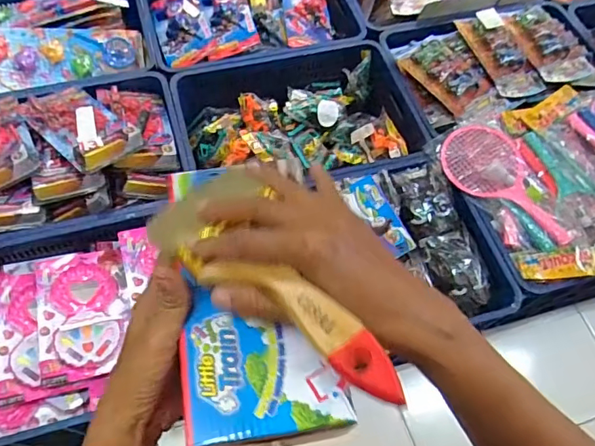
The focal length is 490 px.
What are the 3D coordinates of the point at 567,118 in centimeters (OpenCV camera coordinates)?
(69.5, -27.0, 131.2)

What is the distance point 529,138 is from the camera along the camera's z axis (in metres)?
1.29

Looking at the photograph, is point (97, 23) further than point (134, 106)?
Yes

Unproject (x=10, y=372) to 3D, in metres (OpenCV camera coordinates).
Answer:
(-0.565, 0.294, 0.945)

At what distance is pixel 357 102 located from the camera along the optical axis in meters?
1.50

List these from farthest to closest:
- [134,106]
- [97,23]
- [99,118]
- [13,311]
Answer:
[97,23], [134,106], [99,118], [13,311]

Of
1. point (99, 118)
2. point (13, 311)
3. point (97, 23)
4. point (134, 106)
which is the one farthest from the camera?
point (97, 23)

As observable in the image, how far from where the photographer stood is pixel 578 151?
128.1 cm

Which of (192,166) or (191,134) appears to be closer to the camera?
(192,166)

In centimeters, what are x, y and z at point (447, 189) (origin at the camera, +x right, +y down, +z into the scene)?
(36.3, -8.2, 122.2)

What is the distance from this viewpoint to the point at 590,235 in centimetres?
115.3

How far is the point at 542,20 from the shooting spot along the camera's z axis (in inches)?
60.46

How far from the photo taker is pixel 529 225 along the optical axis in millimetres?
1172

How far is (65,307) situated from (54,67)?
28.28 inches

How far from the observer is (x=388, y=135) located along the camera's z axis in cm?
138.6

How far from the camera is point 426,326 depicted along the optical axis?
0.26 meters

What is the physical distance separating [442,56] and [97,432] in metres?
1.37

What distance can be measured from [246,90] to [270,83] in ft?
0.24

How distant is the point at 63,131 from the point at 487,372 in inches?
42.39

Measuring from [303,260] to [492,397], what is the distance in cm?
12.6

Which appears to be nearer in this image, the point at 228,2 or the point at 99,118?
the point at 99,118

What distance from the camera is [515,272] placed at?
113.7 cm

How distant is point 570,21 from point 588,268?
36.66 inches
